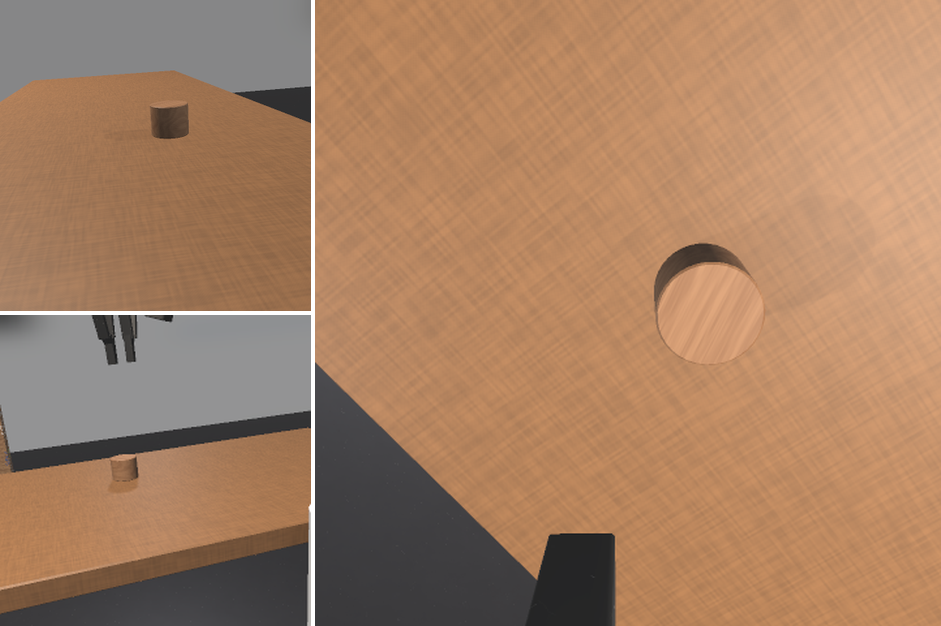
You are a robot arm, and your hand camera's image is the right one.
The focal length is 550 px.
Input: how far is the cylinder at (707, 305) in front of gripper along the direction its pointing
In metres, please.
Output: ~0.169 m
